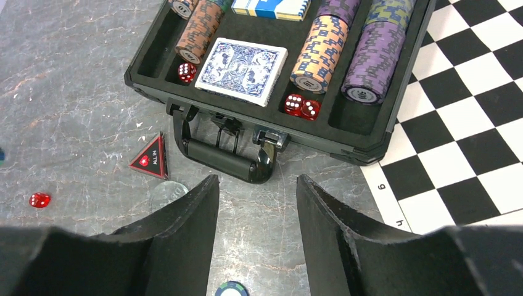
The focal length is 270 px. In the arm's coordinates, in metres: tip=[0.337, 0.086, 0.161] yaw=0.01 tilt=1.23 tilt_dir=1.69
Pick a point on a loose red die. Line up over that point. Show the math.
Loose red die: pixel (39, 200)
Spot straight below the gripper: (299, 208)
Error right in the image ~ -0.379 m
Error up in the image ~ 0.021 m
Image right, in the arm's axes = (cos(yaw), sin(yaw)) = (cos(0.01), sin(0.01)) = (1.000, 0.010)
Image up, in the arm's axes = (-sin(yaw), cos(yaw)) = (-0.010, 1.000)
Move = error right * image right + error up * image up = -0.379 * (1.000, 0.010) + 0.021 * (-0.010, 1.000) = (-0.379, 0.017) m
Target = tip + move = (0.337, 0.086) + (-0.379, 0.017) = (-0.042, 0.103) m
Distance to move = sqrt((-0.379)**2 + 0.017**2) = 0.379 m
Already lined up (within 0.02 m)? 0.379 >= 0.02, so no
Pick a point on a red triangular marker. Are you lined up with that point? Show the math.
Red triangular marker: pixel (151, 159)
Spot straight below the gripper: (299, 208)
Error right in the image ~ -0.193 m
Error up in the image ~ 0.069 m
Image right, in the arm's axes = (cos(yaw), sin(yaw)) = (cos(0.01), sin(0.01)) = (1.000, 0.010)
Image up, in the arm's axes = (-sin(yaw), cos(yaw)) = (-0.010, 1.000)
Move = error right * image right + error up * image up = -0.193 * (1.000, 0.010) + 0.069 * (-0.010, 1.000) = (-0.194, 0.067) m
Target = tip + move = (0.337, 0.086) + (-0.194, 0.067) = (0.143, 0.153) m
Distance to move = sqrt((-0.194)**2 + 0.067**2) = 0.205 m
Lined up (within 0.02 m)? 0.205 >= 0.02, so no
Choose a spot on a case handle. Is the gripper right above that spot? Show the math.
Case handle: pixel (219, 157)
Spot straight below the gripper: (299, 208)
Error right in the image ~ -0.086 m
Error up in the image ~ 0.057 m
Image right, in the arm's axes = (cos(yaw), sin(yaw)) = (cos(0.01), sin(0.01)) = (1.000, 0.010)
Image up, in the arm's axes = (-sin(yaw), cos(yaw)) = (-0.010, 1.000)
Move = error right * image right + error up * image up = -0.086 * (1.000, 0.010) + 0.057 * (-0.010, 1.000) = (-0.087, 0.056) m
Target = tip + move = (0.337, 0.086) + (-0.087, 0.056) = (0.250, 0.142) m
Distance to move = sqrt((-0.087)**2 + 0.056**2) = 0.103 m
Lined up (within 0.02 m)? 0.103 >= 0.02, so no
